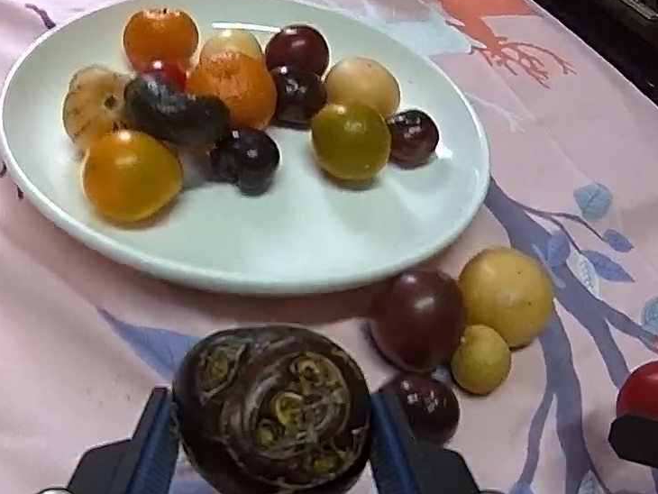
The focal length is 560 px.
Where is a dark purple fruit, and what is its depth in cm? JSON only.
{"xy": [272, 405], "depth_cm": 10.5}
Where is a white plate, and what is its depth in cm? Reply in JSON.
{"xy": [313, 234], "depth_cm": 25.1}
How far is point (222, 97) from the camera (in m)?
0.258
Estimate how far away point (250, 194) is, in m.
0.261
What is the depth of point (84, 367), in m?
0.194
